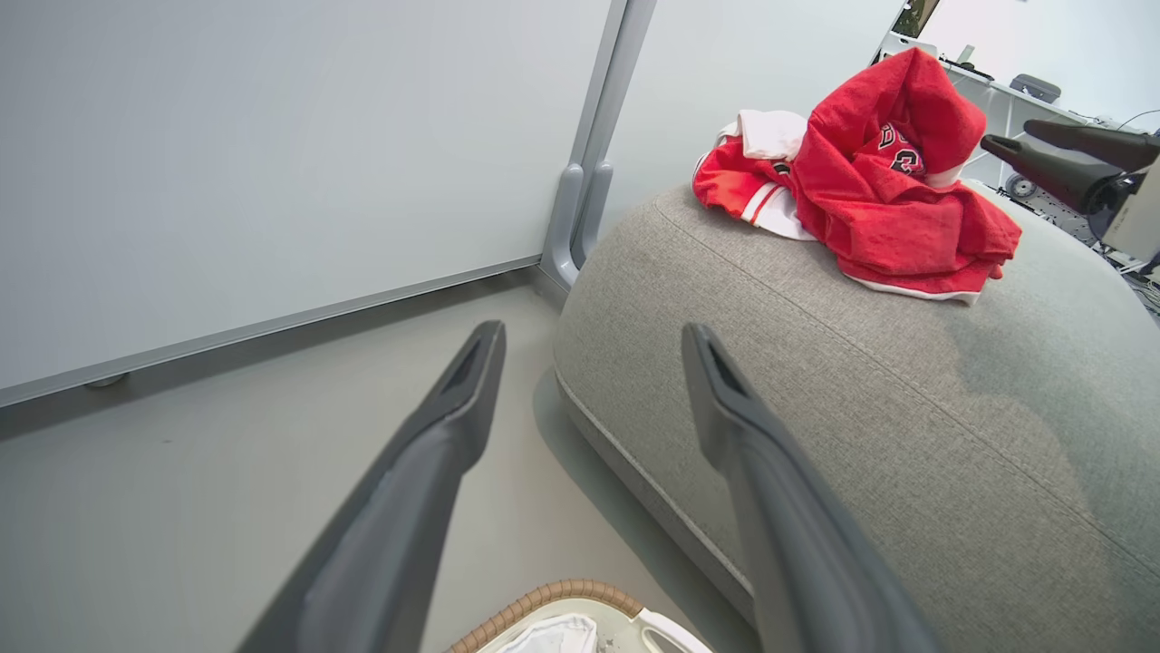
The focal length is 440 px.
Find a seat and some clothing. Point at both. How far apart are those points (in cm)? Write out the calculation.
Seat: pixel (861, 408), depth ≈ 28.6 cm
Clothing: pixel (887, 199), depth ≈ 30.9 cm
Gap across the image ≈ 14.8 cm
Depth gap = 30.9 - 28.6 = 2.3 cm
Total distance = √(gap across the image² + depth gap²) = √(14.8² + 2.3²) = 15.0 cm
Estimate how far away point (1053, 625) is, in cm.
22.8
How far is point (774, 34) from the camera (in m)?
0.804
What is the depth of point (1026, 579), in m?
0.236
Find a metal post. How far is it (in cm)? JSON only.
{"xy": [581, 182], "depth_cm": 70.7}
